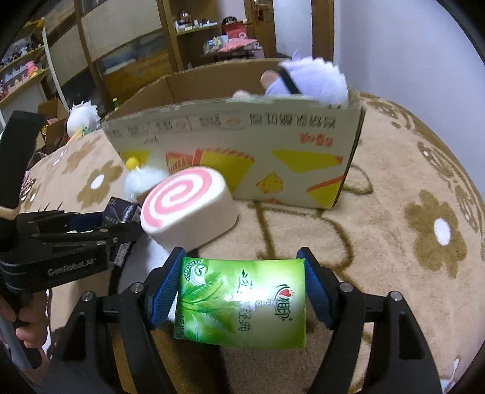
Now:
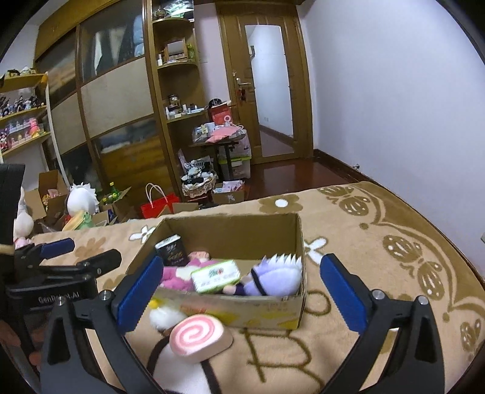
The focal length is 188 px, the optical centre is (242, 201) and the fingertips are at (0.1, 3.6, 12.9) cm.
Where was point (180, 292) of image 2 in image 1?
[165, 109]
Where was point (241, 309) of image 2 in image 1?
[259, 136]
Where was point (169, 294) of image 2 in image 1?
[151, 129]
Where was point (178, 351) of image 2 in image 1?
[150, 225]
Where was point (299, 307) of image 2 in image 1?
[353, 137]
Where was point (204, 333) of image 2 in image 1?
[194, 190]
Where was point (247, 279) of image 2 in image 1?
[271, 79]
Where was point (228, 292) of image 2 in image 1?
[241, 94]
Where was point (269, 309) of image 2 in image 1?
[305, 135]
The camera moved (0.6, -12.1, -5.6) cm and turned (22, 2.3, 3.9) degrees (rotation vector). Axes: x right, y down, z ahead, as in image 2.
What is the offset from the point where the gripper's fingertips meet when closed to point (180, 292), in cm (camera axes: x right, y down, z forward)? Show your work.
Same point in image 1: (165, 109)
Lens distortion: too large to triangulate
Estimated depth ≈ 19.0 cm
Right of the camera ≈ -7.2 cm
Down from the camera ≈ 10.6 cm
Offset = (right, down, depth) − fingertips = (-7.2, 10.6, 19.0) − (0.1, 3.6, 12.9) = (-7.3, 7.0, 6.1) cm
Between the fingers? no
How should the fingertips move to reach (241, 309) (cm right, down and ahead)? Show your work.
Same point in image 1: (259, 136)
Lens distortion: too large to triangulate
Estimated depth ≈ 19.2 cm
Right of the camera ≈ -0.1 cm
Down from the camera ≈ 12.6 cm
Offset = (right, down, depth) − fingertips = (-0.1, 12.6, 19.2) − (0.1, 3.6, 12.9) = (-0.2, 9.0, 6.3) cm
Between the fingers? no
